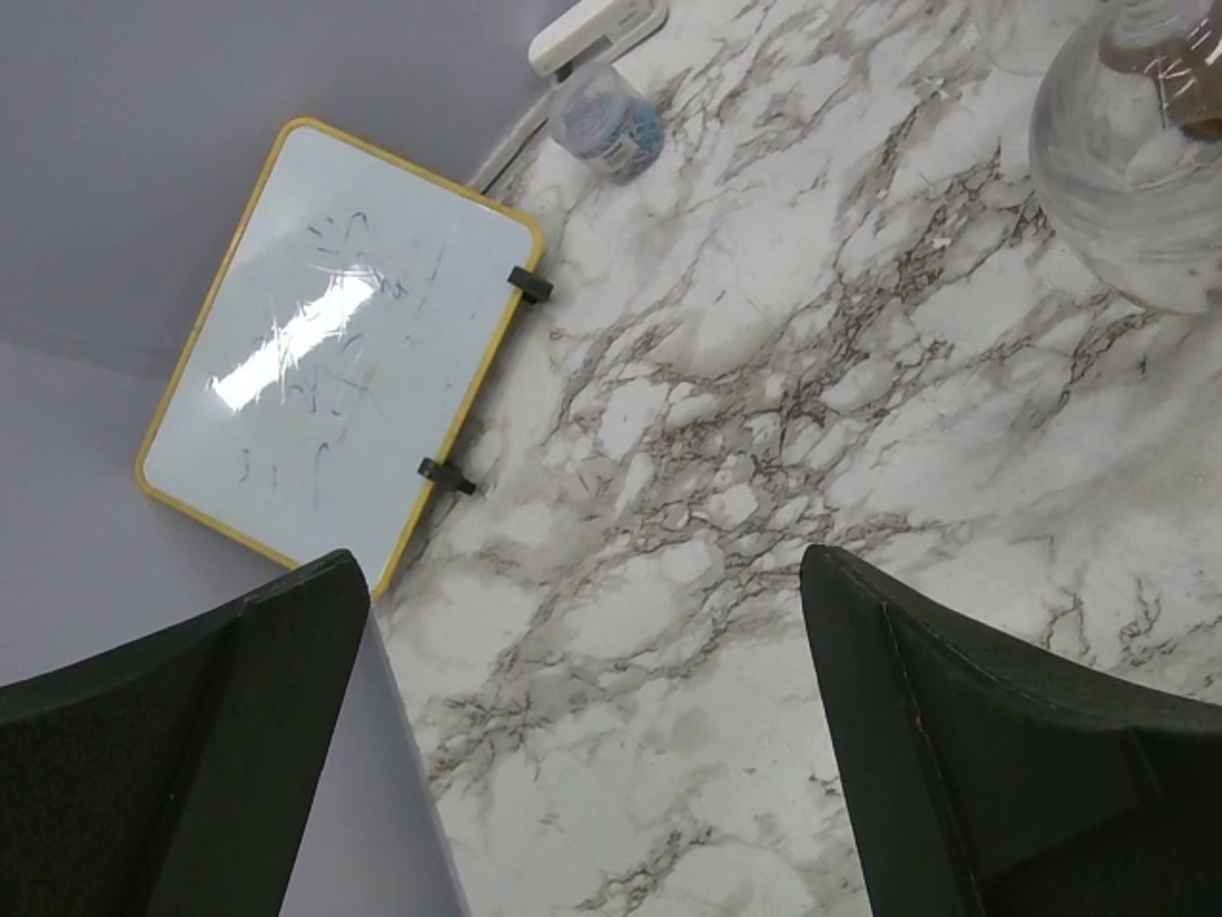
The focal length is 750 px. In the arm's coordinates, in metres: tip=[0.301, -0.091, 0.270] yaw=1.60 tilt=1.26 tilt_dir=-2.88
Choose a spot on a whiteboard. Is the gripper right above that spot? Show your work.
Whiteboard: at (363, 300)
Where the gripper would land: (917, 644)
Offset right in the image ≈ -0.327 m
Offset up in the image ≈ 0.251 m
Image right, in the arm's axes = (cos(yaw), sin(yaw)) = (cos(1.60), sin(1.60)) = (-0.029, 1.000)
Image up, in the arm's axes = (-sin(yaw), cos(yaw)) = (-1.000, -0.029)
Move = offset right × image right + offset up × image up = -0.327 × (-0.029, 1.000) + 0.251 × (-1.000, -0.029) = (-0.242, -0.334) m
Target = tip + move = (0.301, -0.091) + (-0.242, -0.334) = (0.059, -0.425) m
Length of the move = √((-0.242)² + (-0.334)²) = 0.412 m
Lined up (within 0.02 m)? 0.412 ≥ 0.02, so no
